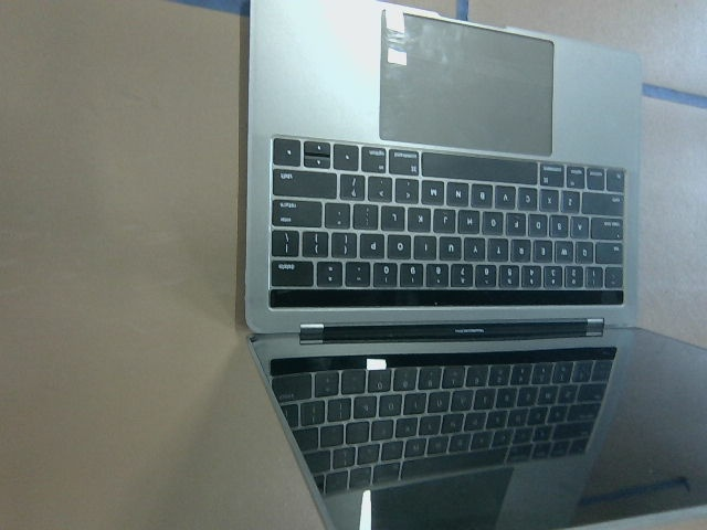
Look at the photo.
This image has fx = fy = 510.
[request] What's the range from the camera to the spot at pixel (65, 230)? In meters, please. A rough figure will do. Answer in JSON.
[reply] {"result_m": 0.29}
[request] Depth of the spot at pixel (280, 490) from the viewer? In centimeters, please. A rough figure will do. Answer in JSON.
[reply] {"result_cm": 33}
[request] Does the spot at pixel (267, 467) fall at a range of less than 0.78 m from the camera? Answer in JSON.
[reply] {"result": true}
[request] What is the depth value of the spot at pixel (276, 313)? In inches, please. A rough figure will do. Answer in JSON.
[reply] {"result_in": 12}
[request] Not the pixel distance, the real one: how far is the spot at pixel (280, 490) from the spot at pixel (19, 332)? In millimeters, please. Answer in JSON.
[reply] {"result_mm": 179}
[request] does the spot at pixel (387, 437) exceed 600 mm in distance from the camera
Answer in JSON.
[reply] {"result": false}
